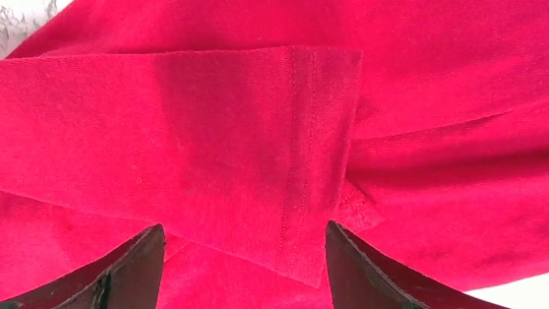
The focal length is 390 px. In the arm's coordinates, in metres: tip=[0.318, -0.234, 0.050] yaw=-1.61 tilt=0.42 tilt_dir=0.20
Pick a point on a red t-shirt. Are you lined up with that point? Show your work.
Red t-shirt: at (243, 97)
Going straight down, the gripper lands at: (248, 207)
Error right in the picture ~ -0.002 m
Error up in the picture ~ 0.049 m
Picture right, in the arm's axes = (cos(yaw), sin(yaw)) = (cos(-1.61), sin(-1.61)) = (-0.039, -0.999)
Picture up, in the arm's axes = (-sin(yaw), cos(yaw)) = (0.999, -0.039)
Move = error right * picture right + error up * picture up = -0.002 * (-0.039, -0.999) + 0.049 * (0.999, -0.039) = (0.049, 0.000) m
New position = tip + move = (0.318, -0.234) + (0.049, 0.000) = (0.367, -0.234) m
Distance to move = sqrt(0.049**2 + 0.000**2) = 0.049 m
Lined up (within 0.02 m)? 0.049 >= 0.02, so no
